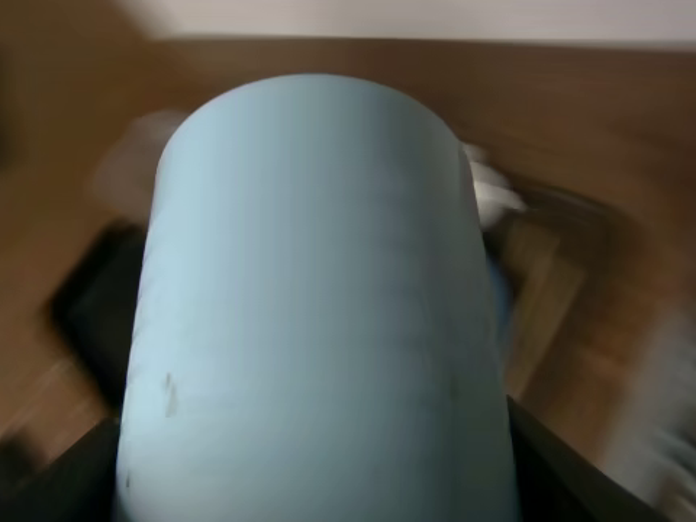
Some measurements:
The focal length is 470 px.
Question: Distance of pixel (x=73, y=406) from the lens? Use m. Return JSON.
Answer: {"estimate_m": 0.606}

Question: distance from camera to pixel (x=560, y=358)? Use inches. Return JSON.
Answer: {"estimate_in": 15.6}

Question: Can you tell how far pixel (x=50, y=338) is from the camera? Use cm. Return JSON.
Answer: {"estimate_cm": 68.9}

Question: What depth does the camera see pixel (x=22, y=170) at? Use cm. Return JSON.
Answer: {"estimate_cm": 87.7}

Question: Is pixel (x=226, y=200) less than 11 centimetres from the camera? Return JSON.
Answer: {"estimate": true}

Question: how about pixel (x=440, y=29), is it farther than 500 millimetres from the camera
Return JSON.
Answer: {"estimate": true}

